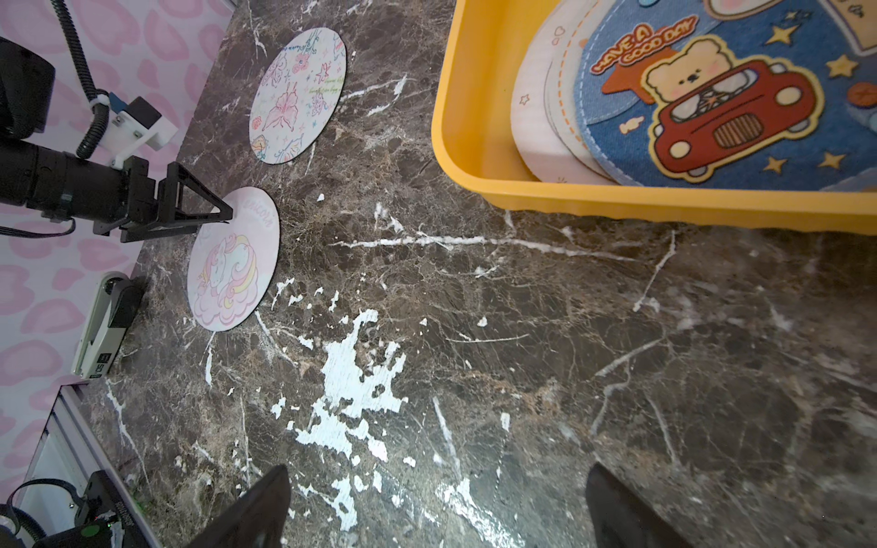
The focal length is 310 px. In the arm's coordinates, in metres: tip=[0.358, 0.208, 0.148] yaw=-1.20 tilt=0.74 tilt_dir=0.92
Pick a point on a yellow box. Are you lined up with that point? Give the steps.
Yellow box: pixel (494, 27)
Going straight down, the gripper lands at: (526, 379)
Error right in the picture ≈ -0.016 m
Error up in the picture ≈ 0.264 m
Picture right, in the arm's axes = (cos(yaw), sin(yaw)) = (cos(-1.20), sin(-1.20)) = (0.362, -0.932)
Picture up, in the arm's axes = (-sin(yaw), cos(yaw)) = (0.932, 0.362)
Move = error right × picture right + error up × picture up = -0.016 × (0.362, -0.932) + 0.264 × (0.932, 0.362) = (0.240, 0.110) m
Goal = tip + move = (0.358, 0.208) + (0.240, 0.110) = (0.598, 0.318) m
Length of the move = √(0.240² + 0.110²) = 0.264 m
Lined up (within 0.02 m)? 0.264 ≥ 0.02, so no
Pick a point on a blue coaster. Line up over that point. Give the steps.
Blue coaster: pixel (726, 94)
Going straight down, the gripper lands at: (526, 379)
Error right in the picture ≈ 0.121 m
Error up in the picture ≈ 0.162 m
Picture right, in the arm's axes = (cos(yaw), sin(yaw)) = (cos(-1.20), sin(-1.20)) = (0.362, -0.932)
Picture up, in the arm's axes = (-sin(yaw), cos(yaw)) = (0.932, 0.362)
Move = error right × picture right + error up × picture up = 0.121 × (0.362, -0.932) + 0.162 × (0.932, 0.362) = (0.195, -0.054) m
Goal = tip + move = (0.358, 0.208) + (0.195, -0.054) = (0.553, 0.154) m
Length of the move = √(0.195² + (-0.054)²) = 0.202 m
Lined up before moving (within 0.02 m)? 0.202 ≥ 0.02, so no
